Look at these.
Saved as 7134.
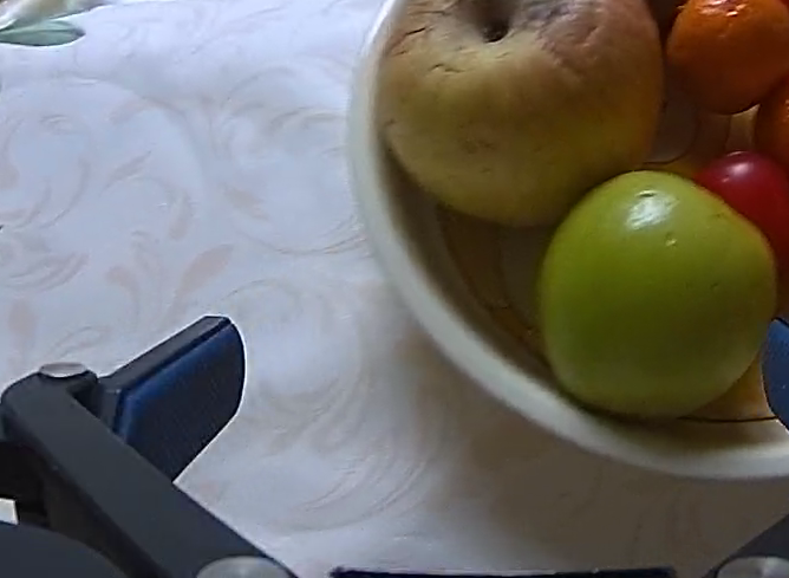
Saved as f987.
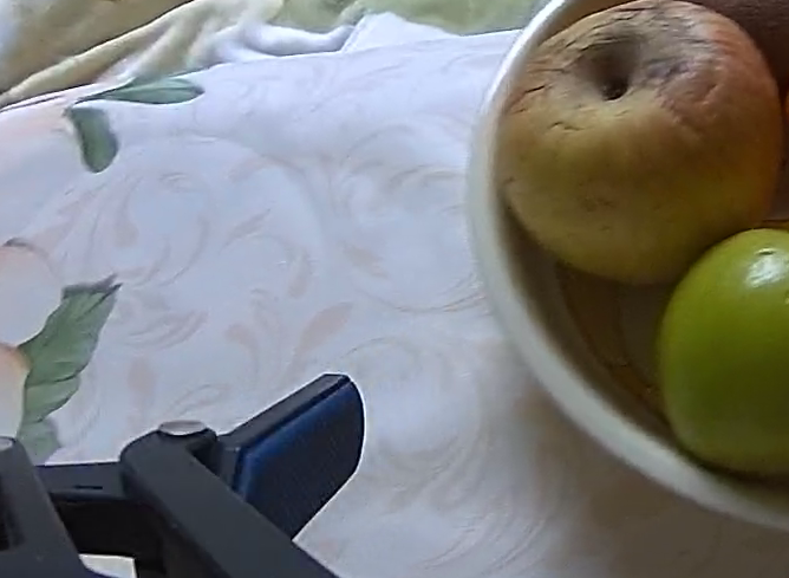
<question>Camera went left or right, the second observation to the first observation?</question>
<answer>right</answer>
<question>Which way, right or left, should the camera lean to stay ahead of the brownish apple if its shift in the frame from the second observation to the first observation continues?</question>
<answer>left</answer>
